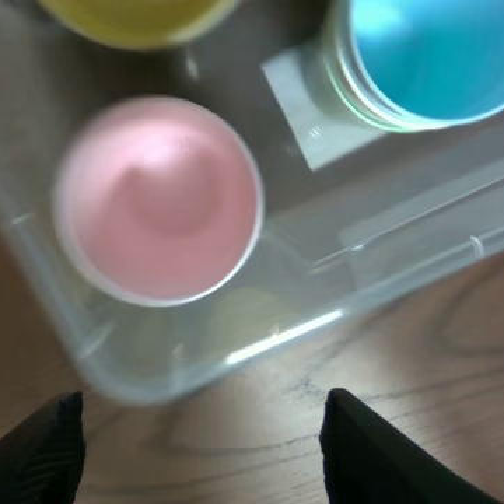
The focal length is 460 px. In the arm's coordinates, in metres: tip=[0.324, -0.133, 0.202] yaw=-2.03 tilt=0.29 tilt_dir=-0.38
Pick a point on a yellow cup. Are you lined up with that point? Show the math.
Yellow cup: pixel (140, 25)
Where the gripper would land: (194, 305)
Offset right in the image ≈ -0.032 m
Offset up in the image ≈ 0.125 m
Image right, in the arm's axes = (cos(yaw), sin(yaw)) = (cos(-2.03), sin(-2.03)) = (-0.443, -0.896)
Image up, in the arm's axes = (-sin(yaw), cos(yaw)) = (0.896, -0.443)
Move = offset right × image right + offset up × image up = -0.032 × (-0.443, -0.896) + 0.125 × (0.896, -0.443) = (0.126, -0.027) m
New position = tip + move = (0.324, -0.133) + (0.126, -0.027) = (0.450, -0.160) m
Distance to move = √(0.126² + (-0.027)²) = 0.129 m
Lined up (within 0.02 m)? 0.129 ≥ 0.02, so no
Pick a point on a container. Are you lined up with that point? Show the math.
Container: pixel (433, 198)
Where the gripper would land: (194, 305)
Offset right in the image ≈ 0.150 m
Offset up in the image ≈ 0.039 m
Image right, in the arm's axes = (cos(yaw), sin(yaw)) = (cos(-2.03), sin(-2.03)) = (-0.443, -0.896)
Image up, in the arm's axes = (-sin(yaw), cos(yaw)) = (0.896, -0.443)
Move = offset right × image right + offset up × image up = 0.150 × (-0.443, -0.896) + 0.039 × (0.896, -0.443) = (-0.032, -0.152) m
New position = tip + move = (0.324, -0.133) + (-0.032, -0.152) = (0.292, -0.285) m
Distance to move = √((-0.032)² + (-0.152)²) = 0.155 m
Lined up (within 0.02 m)? 0.155 ≥ 0.02, so no
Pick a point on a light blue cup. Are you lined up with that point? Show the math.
Light blue cup: pixel (433, 62)
Where the gripper would land: (194, 305)
Offset right in the image ≈ 0.116 m
Offset up in the image ≈ 0.108 m
Image right, in the arm's axes = (cos(yaw), sin(yaw)) = (cos(-2.03), sin(-2.03)) = (-0.443, -0.896)
Image up, in the arm's axes = (-sin(yaw), cos(yaw)) = (0.896, -0.443)
Move = offset right × image right + offset up × image up = 0.116 × (-0.443, -0.896) + 0.108 × (0.896, -0.443) = (0.045, -0.152) m
New position = tip + move = (0.324, -0.133) + (0.045, -0.152) = (0.369, -0.285) m
Distance to move = √(0.045² + (-0.152)²) = 0.159 m
Lined up (within 0.02 m)? 0.159 ≥ 0.02, so no
